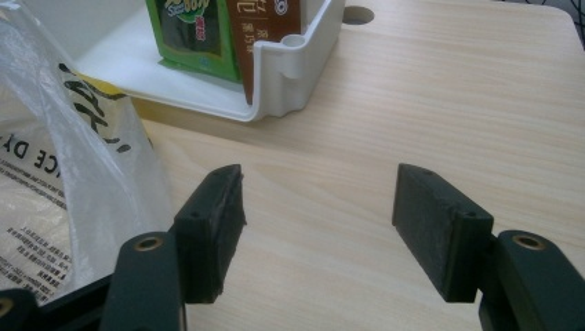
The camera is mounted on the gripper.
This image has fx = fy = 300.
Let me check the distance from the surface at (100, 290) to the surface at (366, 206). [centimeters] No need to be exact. 18
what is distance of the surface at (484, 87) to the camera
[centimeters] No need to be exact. 29
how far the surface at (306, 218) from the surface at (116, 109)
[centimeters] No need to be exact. 15
